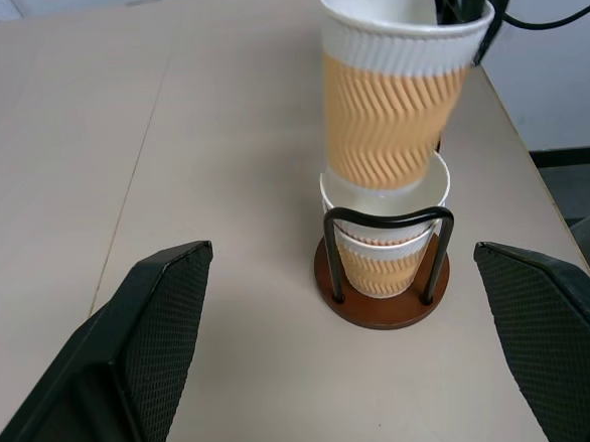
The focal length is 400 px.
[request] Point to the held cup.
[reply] (397, 92)
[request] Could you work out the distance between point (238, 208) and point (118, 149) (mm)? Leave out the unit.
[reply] 174
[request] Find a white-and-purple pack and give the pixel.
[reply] Not in frame.
